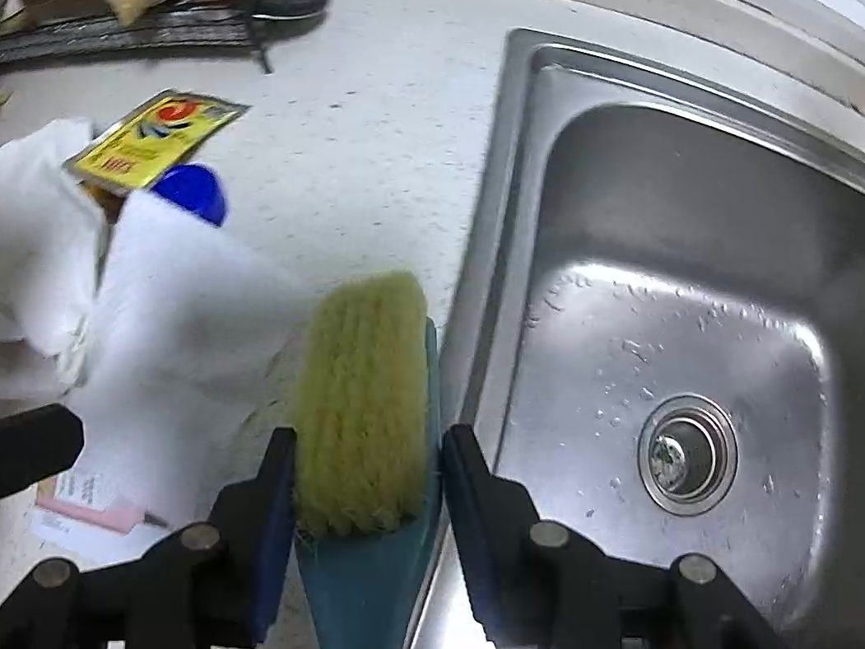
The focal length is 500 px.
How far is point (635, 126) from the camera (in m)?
0.279
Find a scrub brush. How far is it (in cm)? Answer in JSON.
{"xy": [366, 396], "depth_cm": 10.4}
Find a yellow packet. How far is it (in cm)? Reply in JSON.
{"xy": [174, 121], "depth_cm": 25.9}
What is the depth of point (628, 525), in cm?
33.5
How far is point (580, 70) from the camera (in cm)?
27.3
